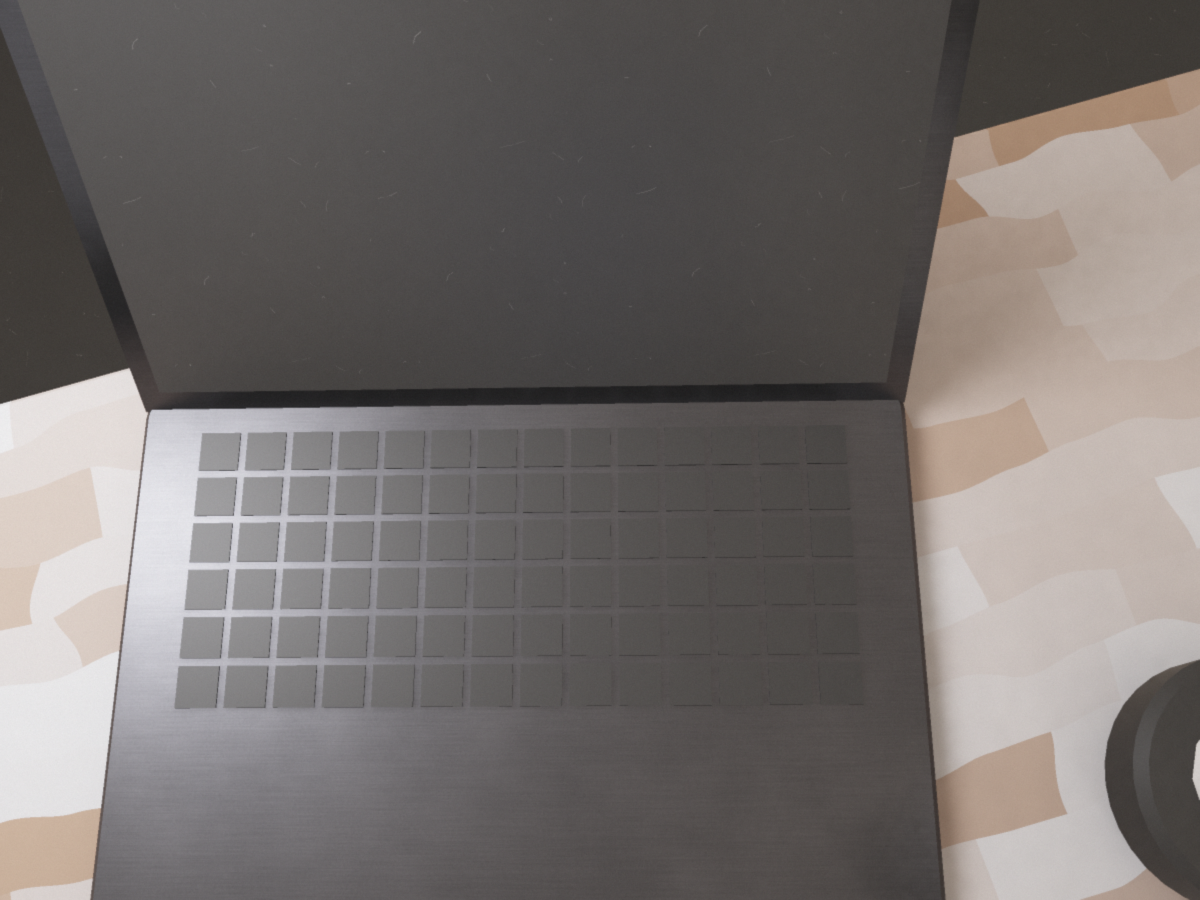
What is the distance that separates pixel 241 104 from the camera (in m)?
0.401

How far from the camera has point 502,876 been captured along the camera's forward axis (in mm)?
435

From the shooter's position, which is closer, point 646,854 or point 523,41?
point 523,41

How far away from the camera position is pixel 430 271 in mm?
445

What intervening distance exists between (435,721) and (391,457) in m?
0.107

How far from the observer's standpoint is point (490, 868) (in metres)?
0.436

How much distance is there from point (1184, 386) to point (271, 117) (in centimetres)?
37.6

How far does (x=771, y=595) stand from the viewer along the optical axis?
461 mm

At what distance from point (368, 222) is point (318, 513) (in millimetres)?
121

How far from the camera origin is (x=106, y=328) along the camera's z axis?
143.8 cm

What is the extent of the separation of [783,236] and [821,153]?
35 millimetres

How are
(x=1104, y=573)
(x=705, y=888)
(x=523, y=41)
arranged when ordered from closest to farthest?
(x=523, y=41), (x=705, y=888), (x=1104, y=573)

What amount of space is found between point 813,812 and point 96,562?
11.91 inches

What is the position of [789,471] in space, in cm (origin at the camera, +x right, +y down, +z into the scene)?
(7.6, 0.9, 47.6)

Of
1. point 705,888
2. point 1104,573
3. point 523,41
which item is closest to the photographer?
point 523,41

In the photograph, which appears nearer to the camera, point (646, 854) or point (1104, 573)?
point (646, 854)

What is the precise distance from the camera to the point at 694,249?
0.437m

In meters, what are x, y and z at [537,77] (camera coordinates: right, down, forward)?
(-0.021, -0.123, 0.393)

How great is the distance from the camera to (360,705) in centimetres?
45.4

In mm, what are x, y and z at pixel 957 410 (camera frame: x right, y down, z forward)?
(149, -16, 495)

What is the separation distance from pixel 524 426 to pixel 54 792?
23.2 cm

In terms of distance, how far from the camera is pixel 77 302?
1449mm
